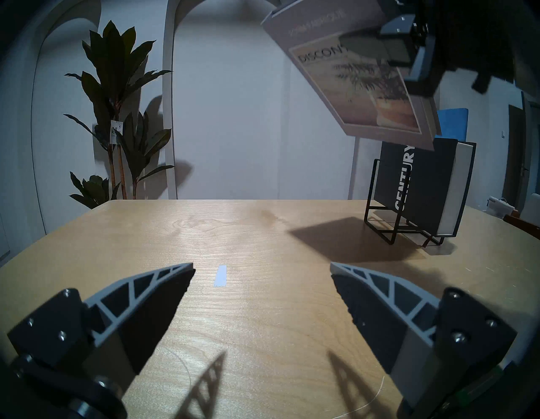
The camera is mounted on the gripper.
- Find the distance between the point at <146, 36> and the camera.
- 40.8 inches
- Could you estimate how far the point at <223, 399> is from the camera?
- 4.7 inches
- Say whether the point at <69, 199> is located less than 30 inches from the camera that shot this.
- nope
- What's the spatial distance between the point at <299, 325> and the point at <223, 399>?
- 3.6 inches
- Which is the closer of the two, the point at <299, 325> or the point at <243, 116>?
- the point at <299, 325>
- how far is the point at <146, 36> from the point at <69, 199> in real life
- 53.6 inches
